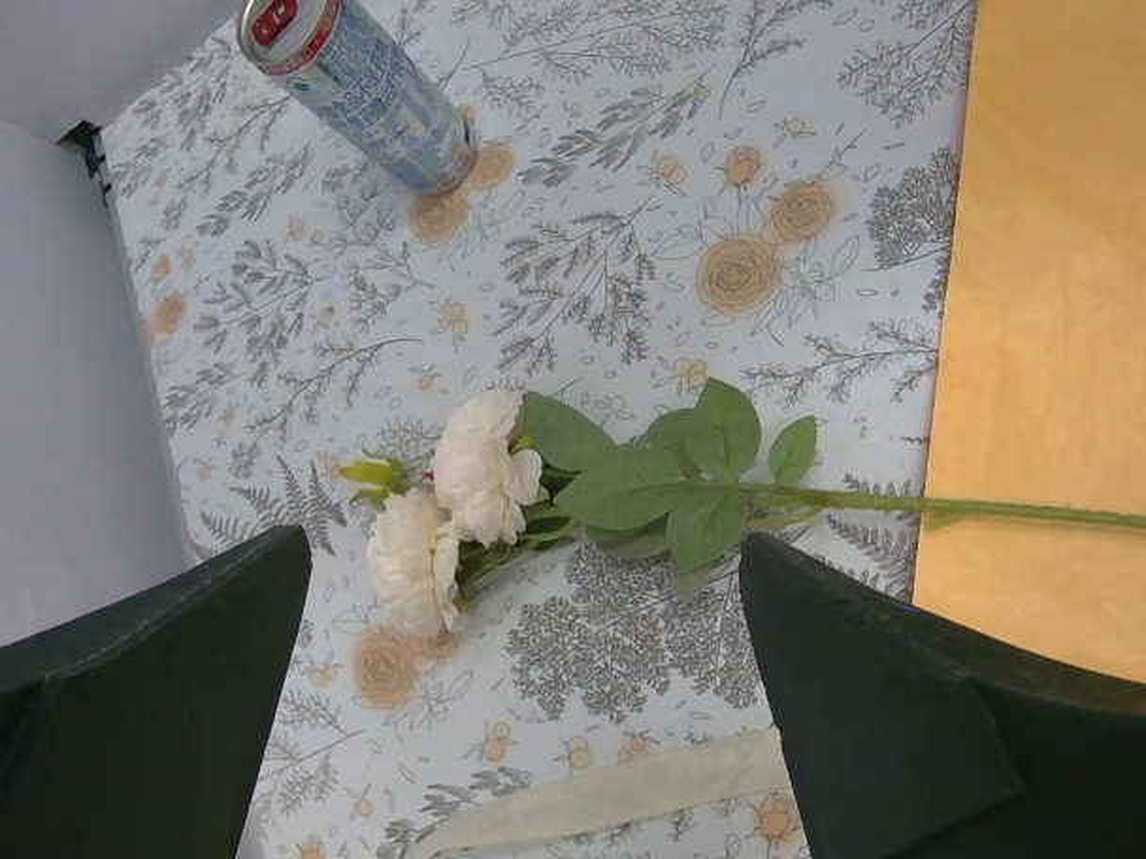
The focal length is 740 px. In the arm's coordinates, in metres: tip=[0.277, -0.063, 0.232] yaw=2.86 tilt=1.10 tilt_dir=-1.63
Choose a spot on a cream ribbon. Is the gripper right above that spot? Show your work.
Cream ribbon: pixel (734, 767)
Where the gripper would land: (696, 570)
Offset right in the picture ≈ 0.008 m
Offset up in the picture ≈ -0.087 m
Picture right, in the arm's axes = (cos(yaw), sin(yaw)) = (cos(2.86), sin(2.86)) = (-0.961, 0.278)
Picture up, in the arm's axes = (-sin(yaw), cos(yaw)) = (-0.278, -0.961)
Move = offset right × picture right + offset up × picture up = 0.008 × (-0.961, 0.278) + (-0.087) × (-0.278, -0.961) = (0.016, 0.086) m
Target = tip + move = (0.277, -0.063) + (0.016, 0.086) = (0.293, 0.023) m
Length of the move = √(0.016² + 0.086²) = 0.087 m
Lined up (within 0.02 m)? 0.087 ≥ 0.02, so no
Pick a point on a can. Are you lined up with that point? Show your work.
Can: pixel (323, 48)
Where the gripper would land: (696, 570)
Offset right in the picture ≈ -0.134 m
Offset up in the picture ≈ 0.221 m
Picture right, in the arm's axes = (cos(yaw), sin(yaw)) = (cos(2.86), sin(2.86)) = (-0.961, 0.278)
Picture up, in the arm's axes = (-sin(yaw), cos(yaw)) = (-0.278, -0.961)
Move = offset right × picture right + offset up × picture up = -0.134 × (-0.961, 0.278) + 0.221 × (-0.278, -0.961) = (0.067, -0.250) m
Target = tip + move = (0.277, -0.063) + (0.067, -0.250) = (0.344, -0.313) m
Length of the move = √(0.067² + (-0.250)²) = 0.259 m
Lined up (within 0.02 m)? 0.259 ≥ 0.02, so no
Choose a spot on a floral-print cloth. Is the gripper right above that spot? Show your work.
Floral-print cloth: pixel (713, 187)
Where the gripper would land: (696, 570)
Offset right in the picture ≈ 0.010 m
Offset up in the picture ≈ 0.189 m
Picture right, in the arm's axes = (cos(yaw), sin(yaw)) = (cos(2.86), sin(2.86)) = (-0.961, 0.278)
Picture up, in the arm's axes = (-sin(yaw), cos(yaw)) = (-0.278, -0.961)
Move = offset right × picture right + offset up × picture up = 0.010 × (-0.961, 0.278) + 0.189 × (-0.278, -0.961) = (-0.062, -0.179) m
Target = tip + move = (0.277, -0.063) + (-0.062, -0.179) = (0.215, -0.242) m
Length of the move = √((-0.062)² + (-0.179)²) = 0.189 m
Lined up (within 0.02 m)? 0.189 ≥ 0.02, so no
